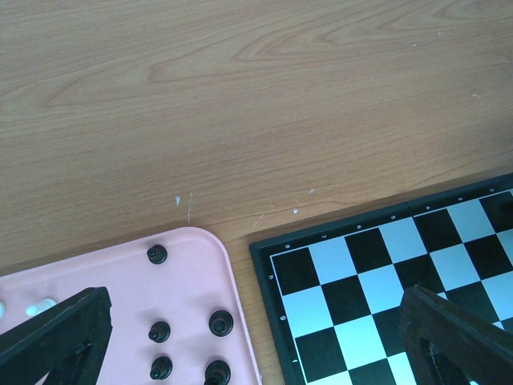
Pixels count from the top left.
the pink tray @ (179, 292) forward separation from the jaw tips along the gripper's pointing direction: 0.126 meters
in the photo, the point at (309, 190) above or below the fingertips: above
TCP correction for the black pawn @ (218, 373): left 0.027 meters and down 0.147 meters
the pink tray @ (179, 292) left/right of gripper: left
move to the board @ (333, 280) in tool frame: right 0.062 meters, down 0.096 meters and forward 0.126 meters
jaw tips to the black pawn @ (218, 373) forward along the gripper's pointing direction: 0.082 meters
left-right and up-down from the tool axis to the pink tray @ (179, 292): left 0.063 meters and down 0.109 meters
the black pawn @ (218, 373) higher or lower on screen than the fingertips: lower
